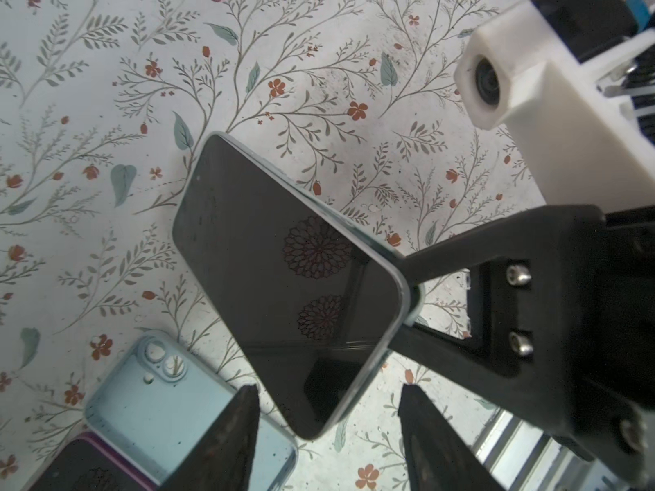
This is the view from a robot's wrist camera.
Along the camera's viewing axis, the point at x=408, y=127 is 0.257 meters out.
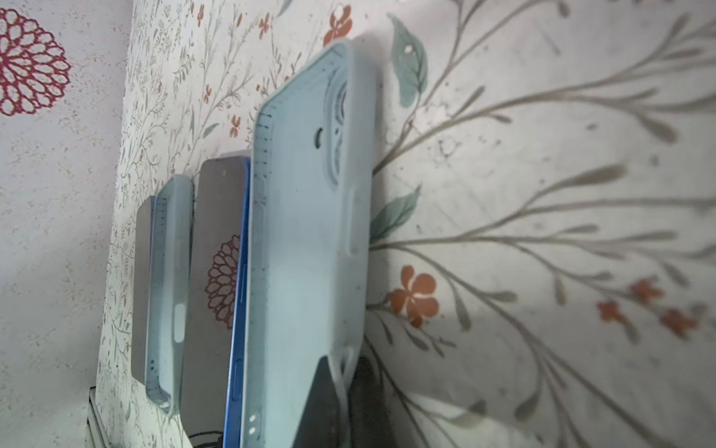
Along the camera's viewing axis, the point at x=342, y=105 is 0.111 meters out.
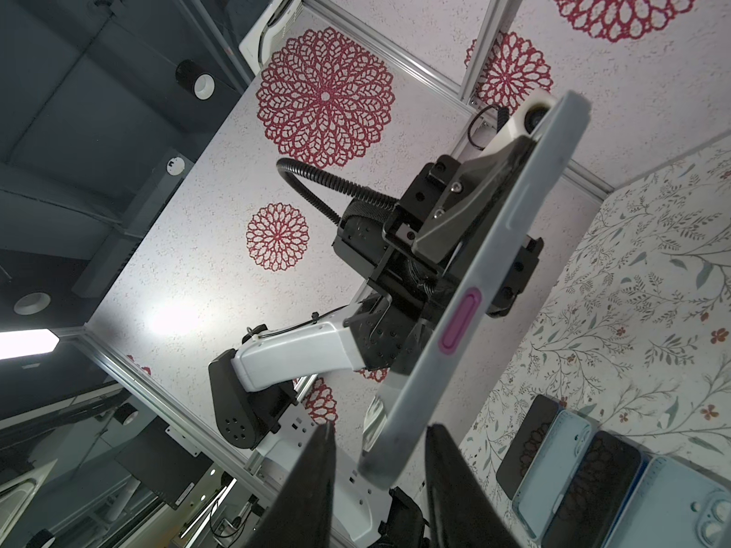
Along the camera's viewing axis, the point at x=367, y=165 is 0.814 meters out.
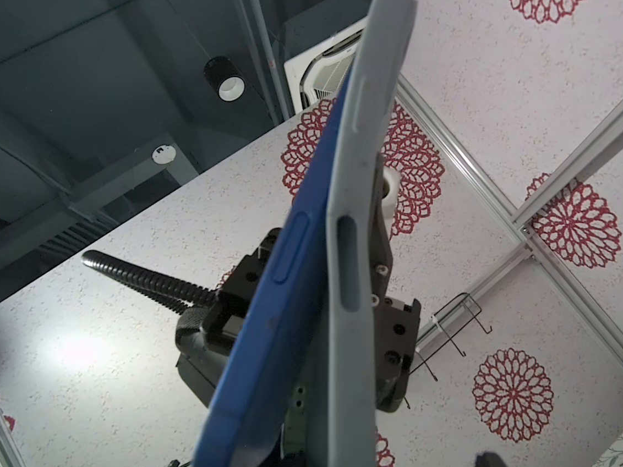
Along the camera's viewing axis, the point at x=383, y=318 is 0.188 meters out.
